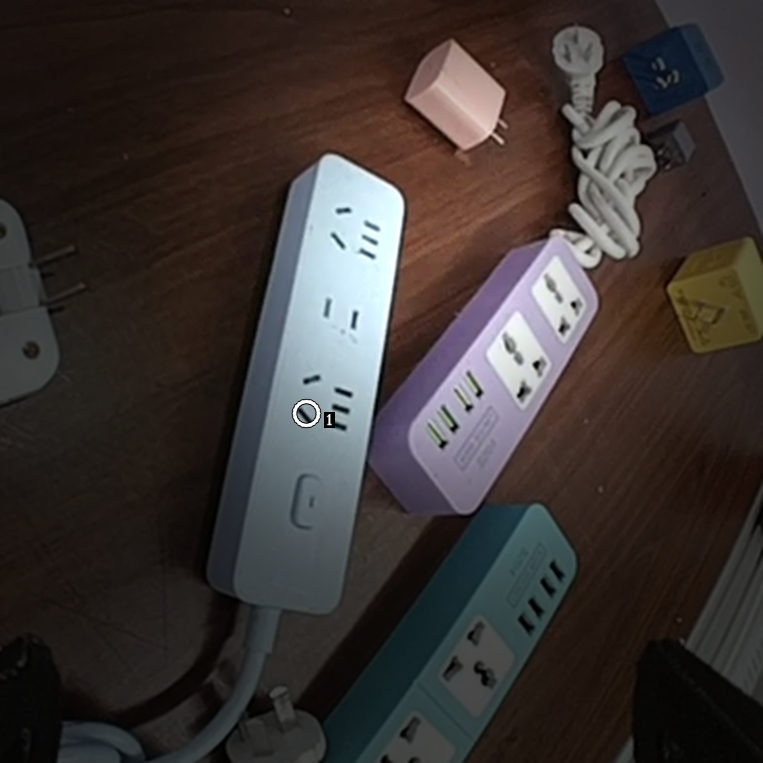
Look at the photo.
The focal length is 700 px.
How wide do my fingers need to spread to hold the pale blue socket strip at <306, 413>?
Something like 2 inches.

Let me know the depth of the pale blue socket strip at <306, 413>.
10 inches, roughly.

